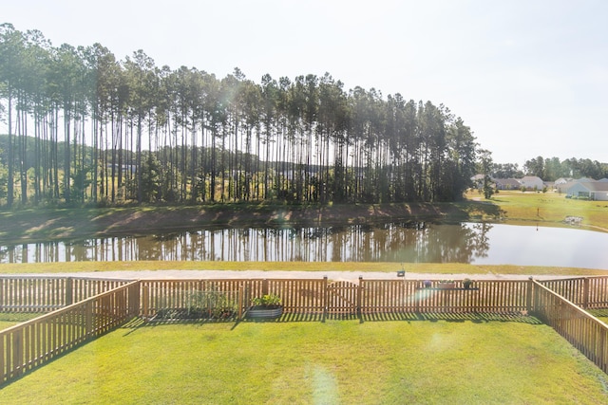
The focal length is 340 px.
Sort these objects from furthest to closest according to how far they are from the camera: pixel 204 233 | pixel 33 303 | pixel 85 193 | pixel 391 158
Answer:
pixel 391 158, pixel 85 193, pixel 204 233, pixel 33 303

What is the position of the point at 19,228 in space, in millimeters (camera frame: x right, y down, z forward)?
(-23837, 2149, 28609)

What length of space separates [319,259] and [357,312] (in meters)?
11.8

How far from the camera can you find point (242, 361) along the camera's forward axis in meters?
7.02

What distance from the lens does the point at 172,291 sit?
10.2 meters

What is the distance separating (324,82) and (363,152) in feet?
46.8

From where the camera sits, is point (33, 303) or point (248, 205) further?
point (248, 205)

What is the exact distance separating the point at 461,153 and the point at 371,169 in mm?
22004

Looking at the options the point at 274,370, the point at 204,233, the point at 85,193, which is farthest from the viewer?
the point at 85,193

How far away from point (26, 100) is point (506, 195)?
86828mm

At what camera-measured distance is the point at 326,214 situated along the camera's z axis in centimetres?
4450

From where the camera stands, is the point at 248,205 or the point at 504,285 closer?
the point at 504,285

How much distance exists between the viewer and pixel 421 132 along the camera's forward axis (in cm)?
5734

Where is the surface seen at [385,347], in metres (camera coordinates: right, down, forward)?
(1.85, 3.32, 7.79)

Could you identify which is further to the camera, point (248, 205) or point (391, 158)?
point (391, 158)

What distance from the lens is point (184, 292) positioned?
9961 millimetres

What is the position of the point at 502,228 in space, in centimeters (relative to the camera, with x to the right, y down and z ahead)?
(2253, 292, 3884)

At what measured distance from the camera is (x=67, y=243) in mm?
26031

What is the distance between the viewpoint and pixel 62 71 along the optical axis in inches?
1396

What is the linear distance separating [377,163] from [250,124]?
72.7ft

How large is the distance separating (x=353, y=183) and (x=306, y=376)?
52456mm

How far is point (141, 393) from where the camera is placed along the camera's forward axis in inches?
229

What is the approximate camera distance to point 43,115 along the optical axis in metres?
39.9
